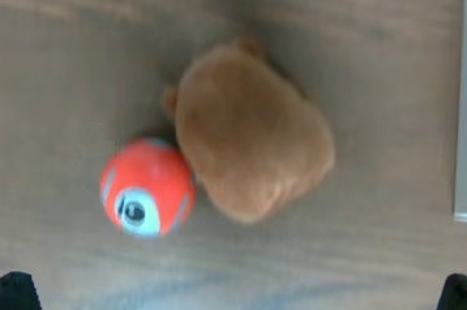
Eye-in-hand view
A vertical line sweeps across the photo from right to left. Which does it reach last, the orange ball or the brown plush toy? The orange ball.
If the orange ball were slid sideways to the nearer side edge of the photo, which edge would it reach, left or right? Left.
